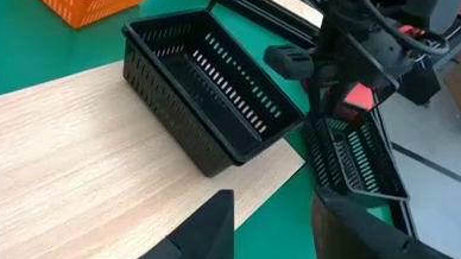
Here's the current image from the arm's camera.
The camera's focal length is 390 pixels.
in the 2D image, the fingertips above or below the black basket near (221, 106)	below
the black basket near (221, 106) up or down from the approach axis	down
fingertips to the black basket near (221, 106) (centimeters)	31
